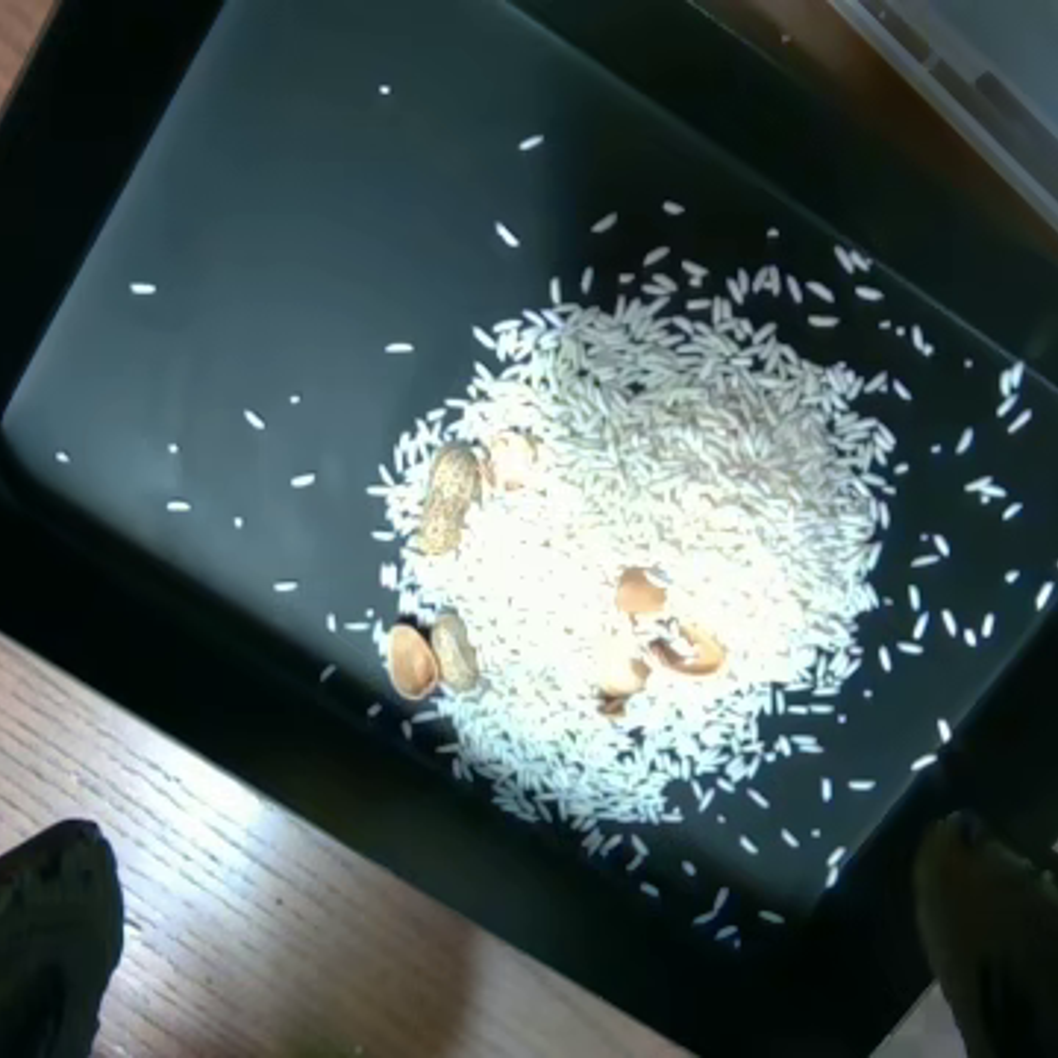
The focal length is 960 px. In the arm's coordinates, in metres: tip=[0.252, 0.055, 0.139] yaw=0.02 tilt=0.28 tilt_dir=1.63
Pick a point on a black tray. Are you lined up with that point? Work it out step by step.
Black tray: at (333, 174)
Where the gripper would land: (515, 567)
Gap right in the picture ≈ -0.044 m
Gap up in the picture ≈ 0.093 m
Picture right, in the arm's axes = (cos(yaw), sin(yaw)) = (cos(0.02), sin(0.02)) = (1.000, 0.020)
Picture up, in the arm's axes = (-sin(yaw), cos(yaw)) = (-0.020, 1.000)
Move = gap right × picture right + gap up × picture up = -0.044 × (1.000, 0.020) + 0.093 × (-0.020, 1.000) = (-0.046, 0.092) m
Target = tip + move = (0.252, 0.055) + (-0.046, 0.092) = (0.206, 0.147) m
Distance to move = √((-0.046)² + 0.092²) = 0.103 m
Lined up (within 0.02 m)? 0.103 ≥ 0.02, so no
